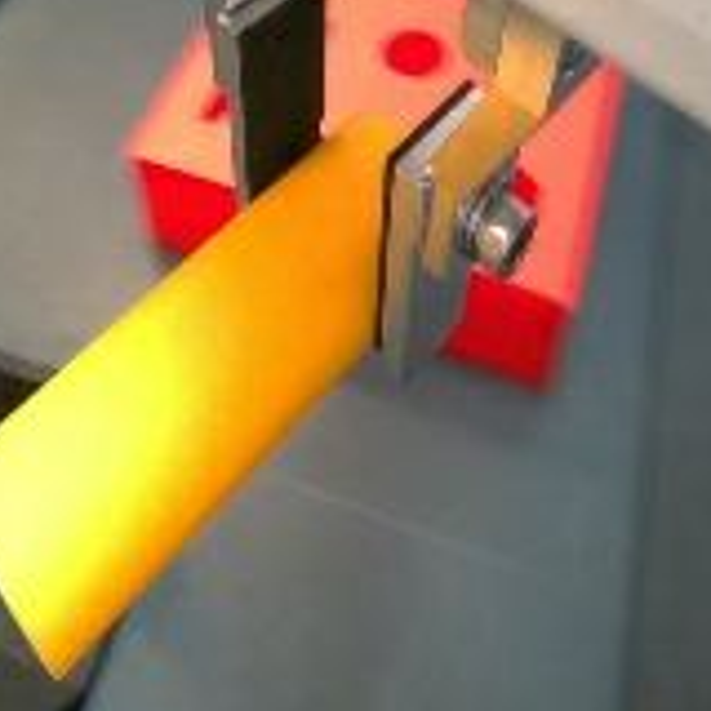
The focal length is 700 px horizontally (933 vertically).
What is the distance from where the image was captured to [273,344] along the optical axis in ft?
0.429

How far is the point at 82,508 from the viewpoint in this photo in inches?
4.45

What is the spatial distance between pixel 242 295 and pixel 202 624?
0.192 metres

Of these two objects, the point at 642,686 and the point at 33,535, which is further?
the point at 642,686

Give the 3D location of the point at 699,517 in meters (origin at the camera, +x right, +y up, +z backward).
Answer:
(0.141, -0.050, -0.290)

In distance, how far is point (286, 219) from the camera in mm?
139

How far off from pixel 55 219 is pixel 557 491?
30.7cm

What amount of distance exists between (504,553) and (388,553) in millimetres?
51

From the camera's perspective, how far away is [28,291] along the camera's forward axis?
1.252 ft

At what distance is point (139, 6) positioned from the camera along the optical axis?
0.517 m

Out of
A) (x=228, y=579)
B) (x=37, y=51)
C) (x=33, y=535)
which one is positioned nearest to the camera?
(x=33, y=535)

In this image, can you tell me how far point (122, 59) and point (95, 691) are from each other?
340 millimetres

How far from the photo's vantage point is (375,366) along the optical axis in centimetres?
35.9

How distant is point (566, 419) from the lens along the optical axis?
1.131 feet

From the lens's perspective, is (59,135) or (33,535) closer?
(33,535)

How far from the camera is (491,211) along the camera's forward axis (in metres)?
0.114

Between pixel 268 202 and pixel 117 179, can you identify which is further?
pixel 117 179

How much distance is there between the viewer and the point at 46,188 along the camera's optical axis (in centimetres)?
42.2

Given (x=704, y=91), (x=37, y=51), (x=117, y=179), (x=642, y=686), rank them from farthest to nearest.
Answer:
1. (x=37, y=51)
2. (x=117, y=179)
3. (x=642, y=686)
4. (x=704, y=91)

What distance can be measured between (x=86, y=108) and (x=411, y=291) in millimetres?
397

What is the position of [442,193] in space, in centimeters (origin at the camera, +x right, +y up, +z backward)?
(1.4, 2.0, -11.4)

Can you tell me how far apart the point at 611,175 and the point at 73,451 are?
15.10 inches

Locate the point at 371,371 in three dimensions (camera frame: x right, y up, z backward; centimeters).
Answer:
(0.8, -0.6, -35.8)
